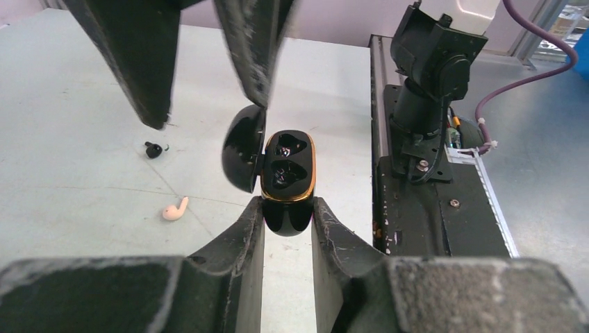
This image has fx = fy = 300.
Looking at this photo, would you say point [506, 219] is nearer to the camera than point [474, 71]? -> Yes
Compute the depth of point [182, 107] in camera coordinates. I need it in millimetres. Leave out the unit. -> 426
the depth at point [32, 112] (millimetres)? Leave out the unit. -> 400
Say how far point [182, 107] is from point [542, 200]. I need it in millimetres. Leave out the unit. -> 471
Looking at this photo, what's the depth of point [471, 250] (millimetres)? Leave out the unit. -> 284
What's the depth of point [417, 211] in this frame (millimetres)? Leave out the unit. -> 317
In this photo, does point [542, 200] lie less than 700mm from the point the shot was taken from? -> Yes
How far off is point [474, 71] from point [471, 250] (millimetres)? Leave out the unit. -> 406
